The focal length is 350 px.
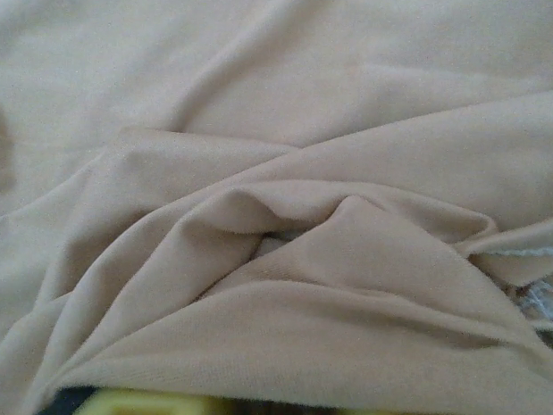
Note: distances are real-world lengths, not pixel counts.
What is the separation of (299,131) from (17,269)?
136mm

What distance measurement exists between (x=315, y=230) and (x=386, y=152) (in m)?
0.033

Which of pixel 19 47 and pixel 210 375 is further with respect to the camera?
pixel 19 47

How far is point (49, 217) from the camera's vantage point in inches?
6.30

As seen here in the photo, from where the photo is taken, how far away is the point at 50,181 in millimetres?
168

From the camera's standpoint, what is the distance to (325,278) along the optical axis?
82mm

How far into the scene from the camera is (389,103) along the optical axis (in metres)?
0.117

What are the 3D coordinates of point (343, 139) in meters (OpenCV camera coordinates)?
(0.020, -0.020, 0.104)

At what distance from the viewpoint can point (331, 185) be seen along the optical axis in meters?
0.094

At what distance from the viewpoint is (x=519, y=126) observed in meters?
0.093

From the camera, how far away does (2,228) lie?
0.556 ft

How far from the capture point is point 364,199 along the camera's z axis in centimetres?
9.2

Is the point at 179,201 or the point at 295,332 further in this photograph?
the point at 179,201

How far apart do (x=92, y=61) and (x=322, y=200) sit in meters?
0.136

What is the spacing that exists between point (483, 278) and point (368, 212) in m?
0.029

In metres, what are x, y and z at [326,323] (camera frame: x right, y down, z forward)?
(0.011, 0.024, 0.073)

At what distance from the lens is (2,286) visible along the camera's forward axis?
0.152m

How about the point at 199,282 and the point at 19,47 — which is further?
the point at 19,47

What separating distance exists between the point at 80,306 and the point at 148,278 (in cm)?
3.1

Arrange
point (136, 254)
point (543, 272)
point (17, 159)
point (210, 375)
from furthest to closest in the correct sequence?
point (17, 159), point (136, 254), point (543, 272), point (210, 375)

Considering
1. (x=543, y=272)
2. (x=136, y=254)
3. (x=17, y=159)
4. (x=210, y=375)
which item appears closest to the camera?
(x=210, y=375)

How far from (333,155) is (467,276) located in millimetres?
48

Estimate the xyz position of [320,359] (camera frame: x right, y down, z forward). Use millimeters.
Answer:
(8, 28, 65)
